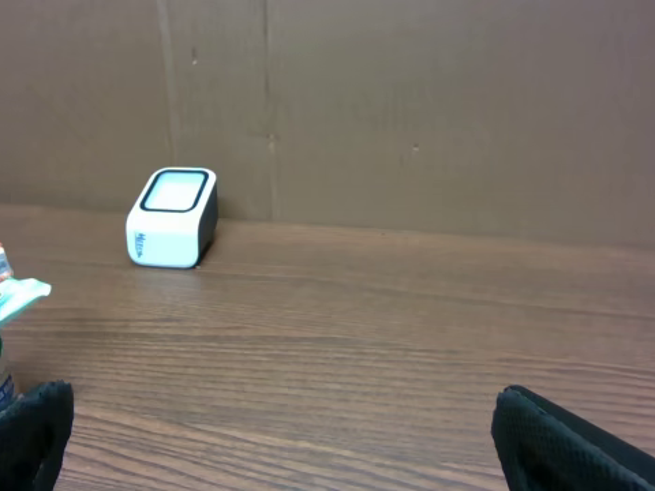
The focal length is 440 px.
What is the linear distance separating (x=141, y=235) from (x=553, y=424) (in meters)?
0.491

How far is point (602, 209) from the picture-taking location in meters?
0.582

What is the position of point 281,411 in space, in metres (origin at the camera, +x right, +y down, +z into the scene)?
(-0.034, 0.123, 0.326)

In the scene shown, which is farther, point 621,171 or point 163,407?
point 621,171

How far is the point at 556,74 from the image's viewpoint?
0.525 meters

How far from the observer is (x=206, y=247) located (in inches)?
22.25

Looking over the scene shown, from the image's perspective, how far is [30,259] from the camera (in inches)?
20.66

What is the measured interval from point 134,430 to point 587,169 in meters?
0.567

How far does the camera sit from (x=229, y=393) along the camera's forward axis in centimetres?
33.9

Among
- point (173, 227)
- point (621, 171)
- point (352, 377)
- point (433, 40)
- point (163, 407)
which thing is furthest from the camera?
point (621, 171)

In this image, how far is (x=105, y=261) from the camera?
527 mm

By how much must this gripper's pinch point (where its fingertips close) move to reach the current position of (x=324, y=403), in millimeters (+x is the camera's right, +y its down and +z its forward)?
(6, 85, 241)

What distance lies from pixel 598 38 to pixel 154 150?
1.865 ft

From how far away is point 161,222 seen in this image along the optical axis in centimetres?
49.3

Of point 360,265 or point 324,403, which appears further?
point 360,265

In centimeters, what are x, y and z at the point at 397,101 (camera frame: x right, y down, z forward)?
(8.6, -17.9, 55.9)

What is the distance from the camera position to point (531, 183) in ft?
1.905

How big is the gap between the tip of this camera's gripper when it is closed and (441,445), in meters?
0.250

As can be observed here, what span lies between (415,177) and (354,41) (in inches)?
7.40

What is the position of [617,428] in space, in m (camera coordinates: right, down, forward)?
(0.200, 0.128, 0.327)

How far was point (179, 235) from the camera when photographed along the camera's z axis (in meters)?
0.493

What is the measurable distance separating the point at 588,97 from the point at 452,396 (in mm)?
394

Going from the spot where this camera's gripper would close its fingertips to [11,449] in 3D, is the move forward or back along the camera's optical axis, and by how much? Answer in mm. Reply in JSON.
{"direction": "back", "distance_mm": 23}

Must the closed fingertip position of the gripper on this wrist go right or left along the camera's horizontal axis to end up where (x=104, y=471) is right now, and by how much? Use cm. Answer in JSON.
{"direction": "left", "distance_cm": 13.4}

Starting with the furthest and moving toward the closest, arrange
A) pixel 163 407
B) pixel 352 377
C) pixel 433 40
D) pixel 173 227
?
pixel 433 40 > pixel 173 227 > pixel 352 377 > pixel 163 407

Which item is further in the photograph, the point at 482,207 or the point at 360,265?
the point at 482,207

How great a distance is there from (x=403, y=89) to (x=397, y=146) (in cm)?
7.1
